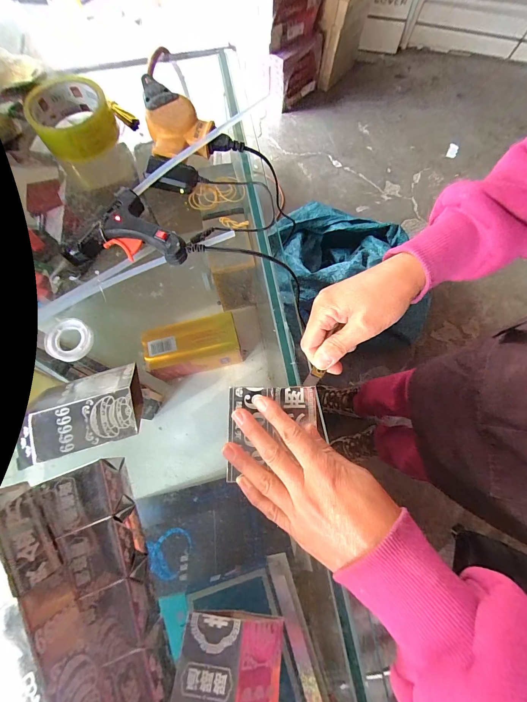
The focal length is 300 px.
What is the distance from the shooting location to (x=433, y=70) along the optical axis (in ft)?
5.03

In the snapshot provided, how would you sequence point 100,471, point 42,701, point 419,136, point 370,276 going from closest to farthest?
1. point 42,701
2. point 100,471
3. point 370,276
4. point 419,136

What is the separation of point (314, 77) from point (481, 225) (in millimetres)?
1656

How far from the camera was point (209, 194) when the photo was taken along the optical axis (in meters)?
0.35

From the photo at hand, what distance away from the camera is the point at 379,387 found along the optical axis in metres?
0.75

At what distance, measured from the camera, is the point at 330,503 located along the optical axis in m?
0.22

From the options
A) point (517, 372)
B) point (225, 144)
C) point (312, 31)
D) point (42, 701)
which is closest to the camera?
point (42, 701)

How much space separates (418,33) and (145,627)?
7.666 feet

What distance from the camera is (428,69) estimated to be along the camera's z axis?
1.53m

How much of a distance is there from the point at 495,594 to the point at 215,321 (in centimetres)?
39.8

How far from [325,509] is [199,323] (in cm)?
32.0

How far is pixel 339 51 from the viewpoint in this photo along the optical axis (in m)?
1.33

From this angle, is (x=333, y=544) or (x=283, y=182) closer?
(x=333, y=544)

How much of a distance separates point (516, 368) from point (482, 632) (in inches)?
13.98

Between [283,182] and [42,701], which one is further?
[283,182]

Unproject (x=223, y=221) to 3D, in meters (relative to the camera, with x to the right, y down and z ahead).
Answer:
(-0.046, -0.146, 0.335)

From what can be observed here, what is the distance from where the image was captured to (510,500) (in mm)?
408

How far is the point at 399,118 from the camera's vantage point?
4.891 ft

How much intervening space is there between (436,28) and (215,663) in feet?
7.69

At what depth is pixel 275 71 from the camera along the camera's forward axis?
4.174ft

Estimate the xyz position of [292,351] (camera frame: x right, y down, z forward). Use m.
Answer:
(0.029, 0.001, 0.299)

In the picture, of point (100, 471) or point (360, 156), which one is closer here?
point (100, 471)

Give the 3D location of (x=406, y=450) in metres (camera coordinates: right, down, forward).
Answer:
(0.363, 0.253, 0.752)
